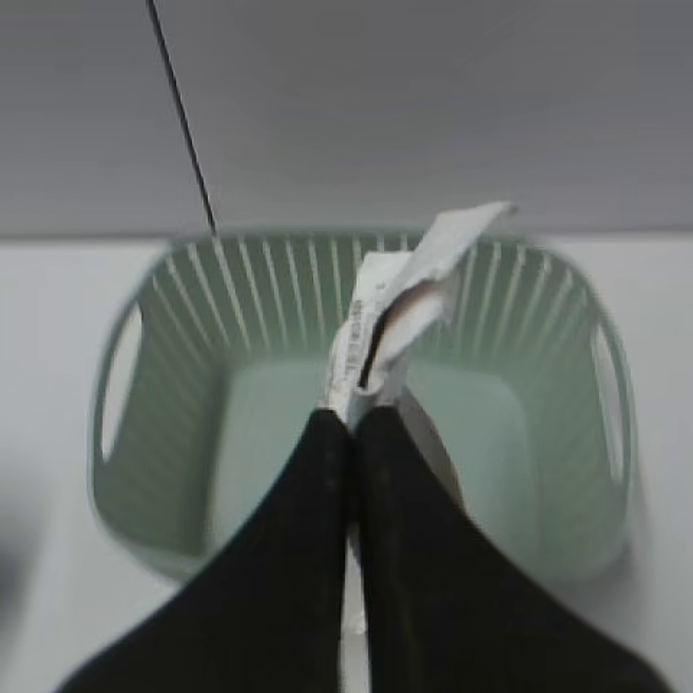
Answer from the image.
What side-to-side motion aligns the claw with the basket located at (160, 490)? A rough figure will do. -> Probably 8 cm to the left.
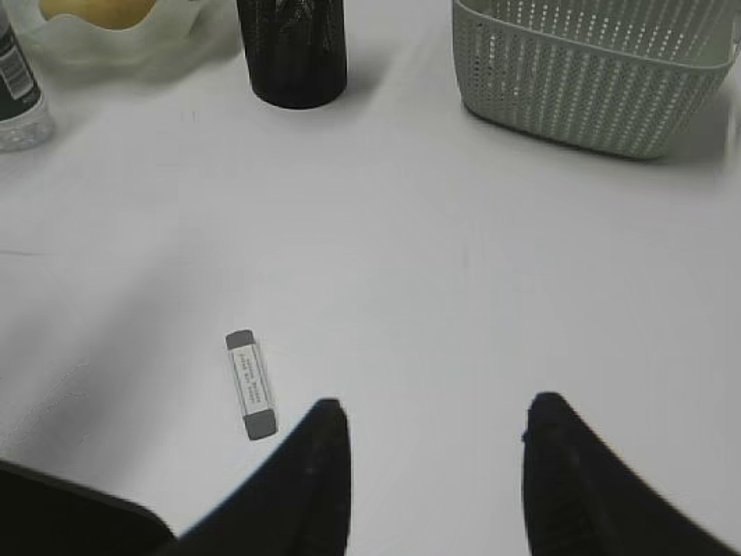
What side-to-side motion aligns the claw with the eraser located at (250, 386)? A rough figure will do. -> Probably 10 cm to the left.
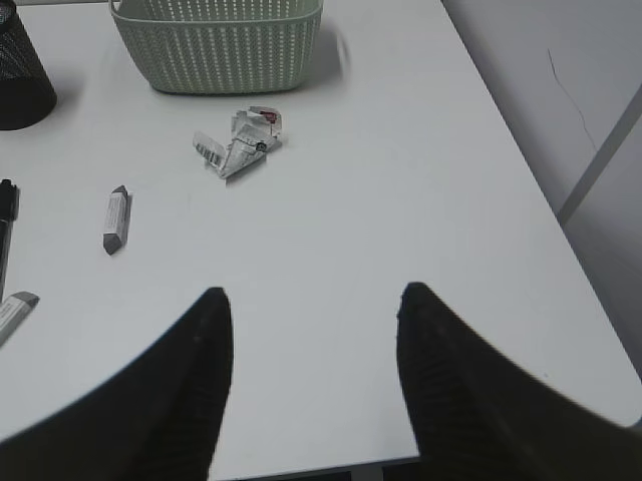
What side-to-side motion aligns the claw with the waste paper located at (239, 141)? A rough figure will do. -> Probably 7 cm to the left.
